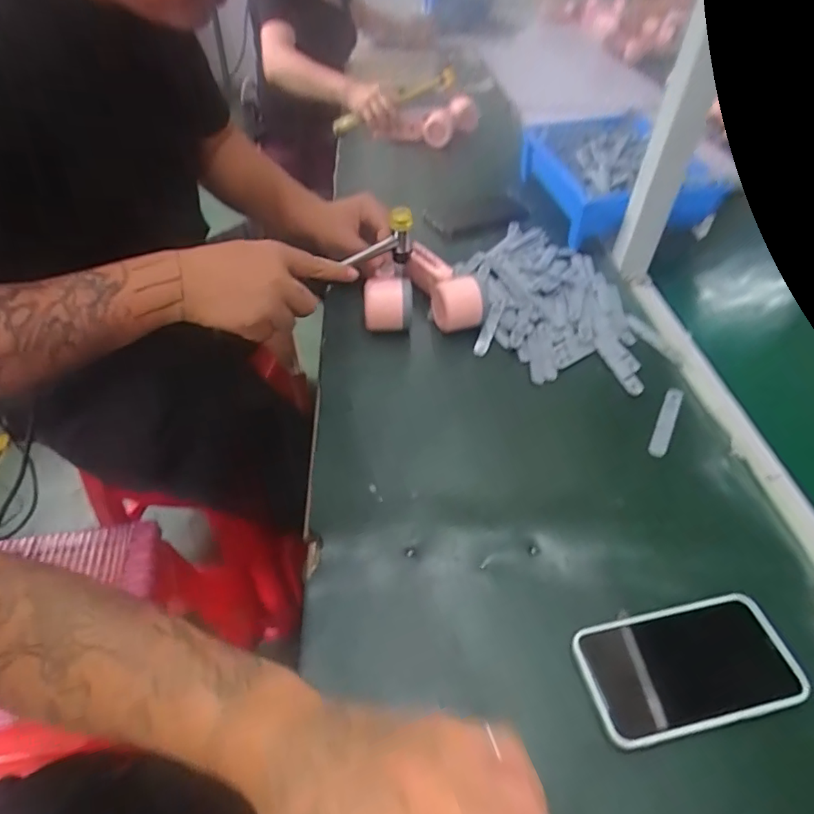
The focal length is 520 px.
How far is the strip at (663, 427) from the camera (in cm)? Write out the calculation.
Edges: (676, 388), (654, 457)
Physical span across the line of sight ≈ 7.4 cm
Span in pixels = √((676 - 654)² + (457 - 388)²) = 72 px
Distance = focal length · physical span / span in pixels = 520 · 7.4 / 72 = 53.4 cm
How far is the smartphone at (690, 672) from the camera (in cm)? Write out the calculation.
Edges: (591, 699), (787, 646)
Physical span across the line of sight ≈ 14.2 cm
Span in pixels = √((787 - 591)² + (699 - 646)²) = 203 px
Distance = focal length · physical span / span in pixels = 520 · 14.2 / 203 = 36.4 cm
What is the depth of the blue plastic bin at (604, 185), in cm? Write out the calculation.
Edges: (524, 130), (732, 190)
Physical span across the line of sight ≈ 34.0 cm
Span in pixels = √((732 - 524)² + (190 - 130)²) = 216 px
Distance = focal length · physical span / span in pixels = 520 · 34.0 / 216 = 81.9 cm
